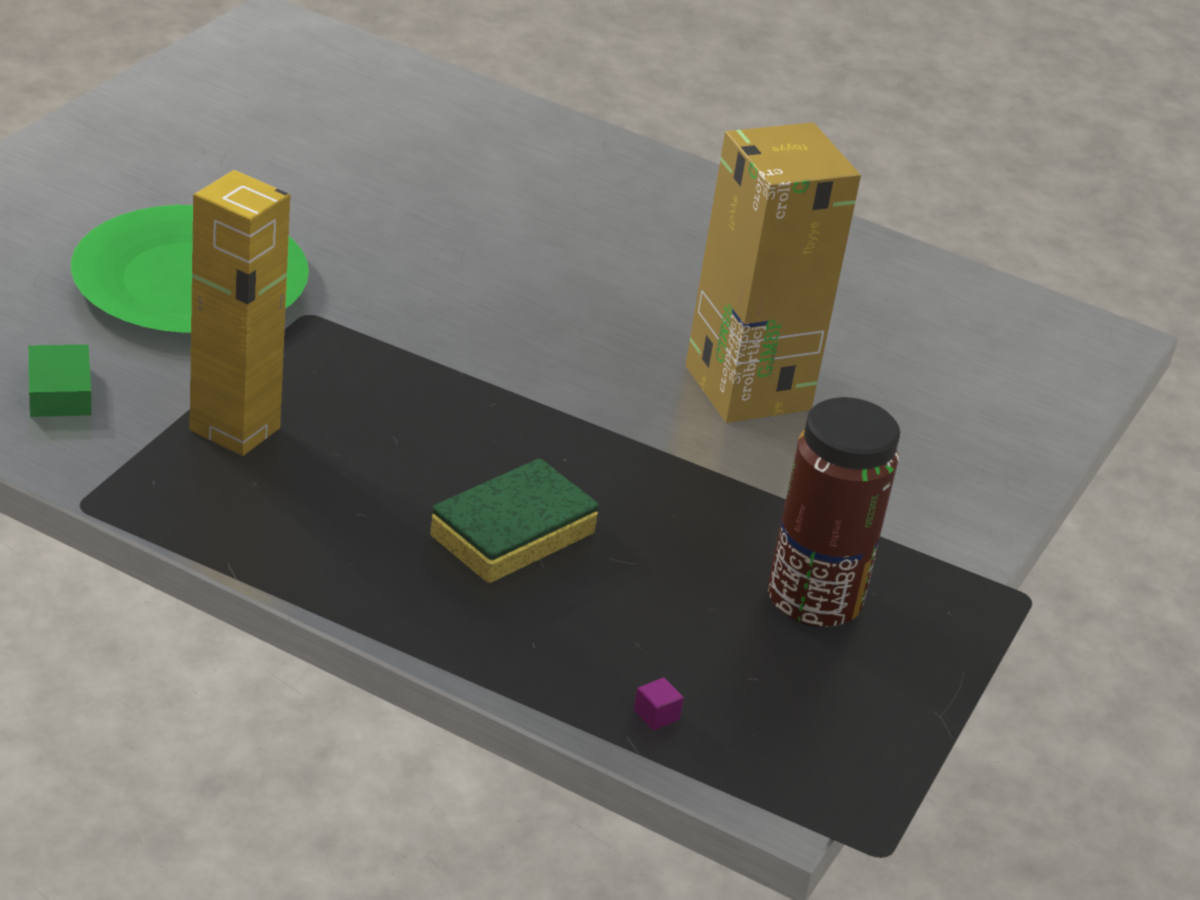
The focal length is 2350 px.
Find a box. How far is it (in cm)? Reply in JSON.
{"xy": [238, 310], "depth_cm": 146.0}
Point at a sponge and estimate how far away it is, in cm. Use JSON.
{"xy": [514, 520], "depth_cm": 146.5}
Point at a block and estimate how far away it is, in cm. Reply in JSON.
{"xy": [658, 703], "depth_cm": 135.4}
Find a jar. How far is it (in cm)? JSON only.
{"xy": [834, 511], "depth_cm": 139.4}
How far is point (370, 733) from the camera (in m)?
2.54
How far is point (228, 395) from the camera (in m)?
1.50
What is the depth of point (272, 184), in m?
1.80
